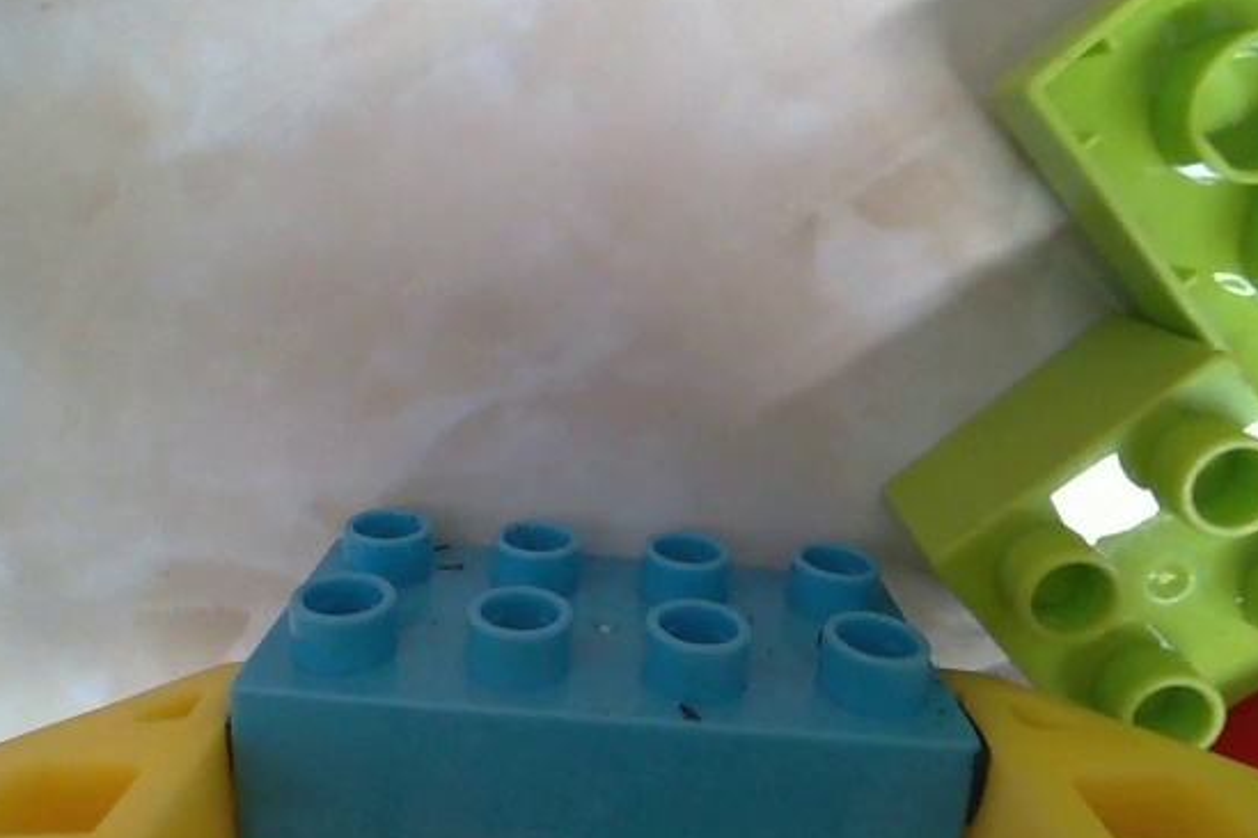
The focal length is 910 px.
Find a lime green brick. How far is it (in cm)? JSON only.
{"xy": [1126, 518], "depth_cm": 8.4}
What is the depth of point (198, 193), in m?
0.096
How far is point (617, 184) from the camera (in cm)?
9.4
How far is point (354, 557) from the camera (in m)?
0.093
